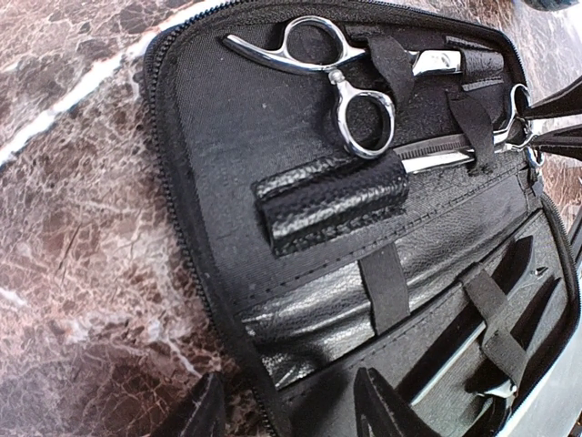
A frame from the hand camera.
(1) how far away is point (95, 271) from the camera in this shot
Tell me briefly.
Solution: Approximately 3.2 inches.
(2) Compute the norm of the vector from point (436, 400) to point (95, 271). Tell me briefly.
Solution: About 5.5 inches.
(3) Estimate depth: point (249, 167). Tell me briefly.
Solution: Maybe 3.6 inches.
